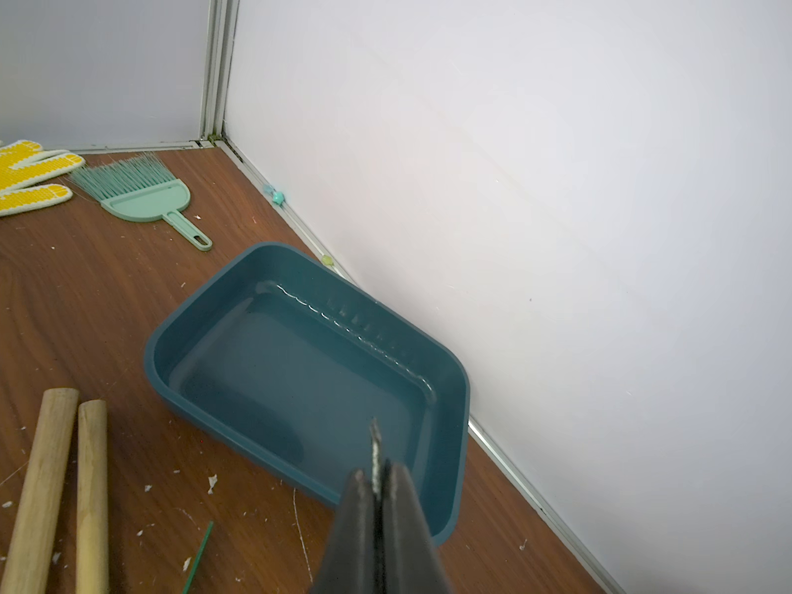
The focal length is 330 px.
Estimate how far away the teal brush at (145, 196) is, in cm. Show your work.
Actual size ≈ 20.1 cm
Endpoints: (109, 164), (207, 250)
Apparent size = √((207 - 109)² + (250 - 164)²) = 130 px
Depth = focal length · actual size / apparent size = 330 · 20.1 / 130 = 51.0 cm
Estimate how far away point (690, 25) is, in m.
0.268
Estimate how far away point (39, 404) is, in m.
0.318
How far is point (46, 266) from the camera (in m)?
0.404
